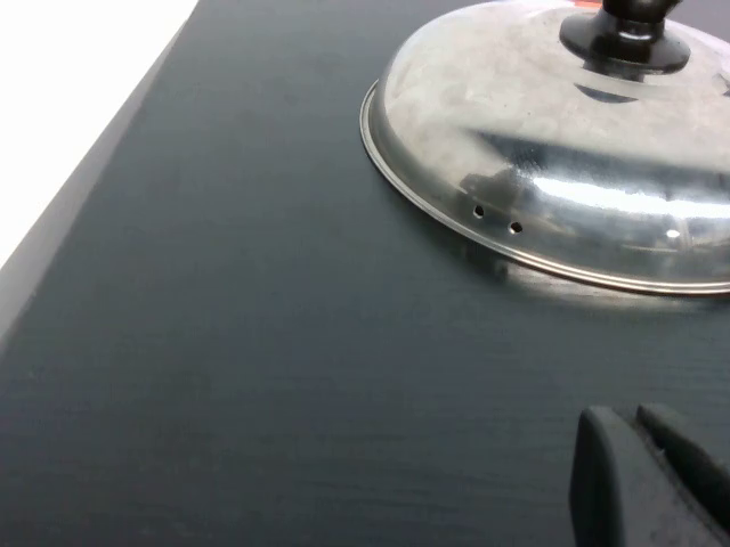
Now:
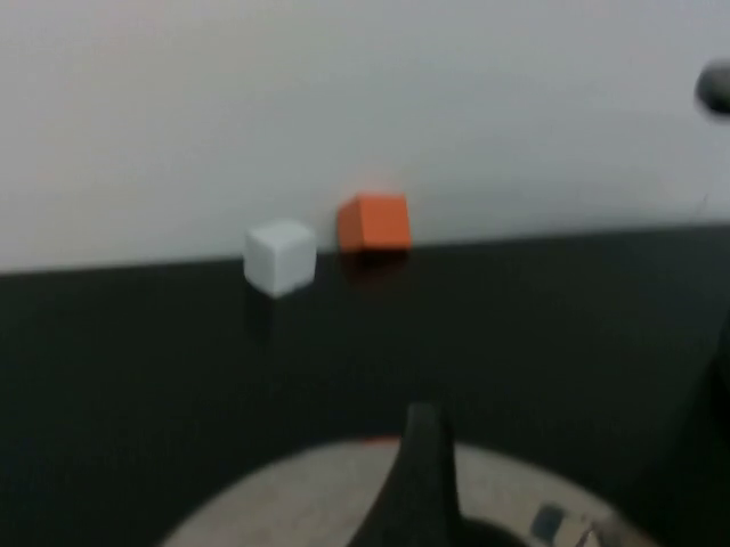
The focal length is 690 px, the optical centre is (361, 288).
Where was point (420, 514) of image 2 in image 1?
on the gripper
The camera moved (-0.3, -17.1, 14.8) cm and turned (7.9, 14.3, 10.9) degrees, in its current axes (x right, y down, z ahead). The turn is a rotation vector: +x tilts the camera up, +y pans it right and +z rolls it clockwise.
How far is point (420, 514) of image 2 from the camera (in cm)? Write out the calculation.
In image 1: it moves with the camera, so can't triangulate
Depth ~ 8.1 cm
